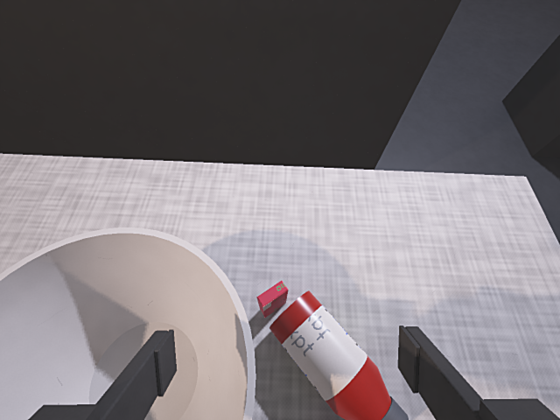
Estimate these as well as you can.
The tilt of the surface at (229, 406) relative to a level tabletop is 62 deg.
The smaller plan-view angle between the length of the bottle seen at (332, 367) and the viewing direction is 42 deg.
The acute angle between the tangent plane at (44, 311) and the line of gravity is 29 deg.
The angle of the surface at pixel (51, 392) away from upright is 36 deg.
